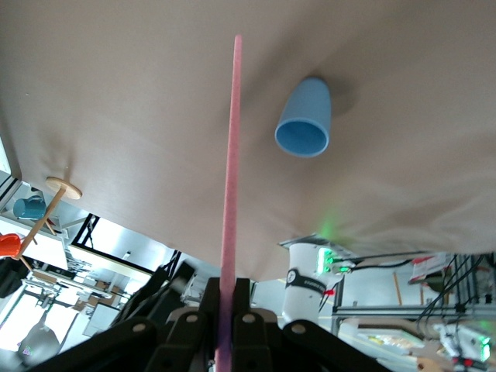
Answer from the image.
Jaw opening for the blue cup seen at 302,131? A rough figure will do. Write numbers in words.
Sixty-eight millimetres
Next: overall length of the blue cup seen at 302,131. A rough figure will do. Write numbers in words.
One hundred twenty millimetres
